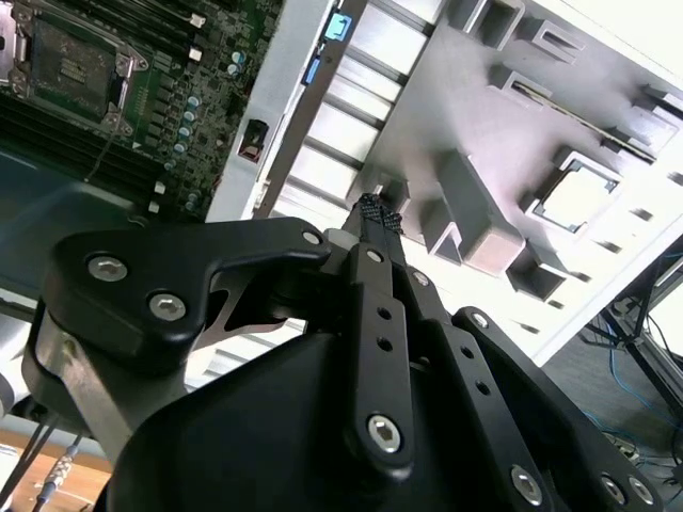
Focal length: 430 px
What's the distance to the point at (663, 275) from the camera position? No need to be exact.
Maybe 113 cm.
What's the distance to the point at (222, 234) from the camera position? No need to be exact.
Maybe 10 cm.
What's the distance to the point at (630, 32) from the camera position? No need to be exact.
Maybe 31 cm.
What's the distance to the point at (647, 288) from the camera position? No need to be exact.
Maybe 116 cm.
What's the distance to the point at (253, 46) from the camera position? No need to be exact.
Maybe 31 cm.
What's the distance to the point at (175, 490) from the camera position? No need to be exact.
Maybe 5 cm.
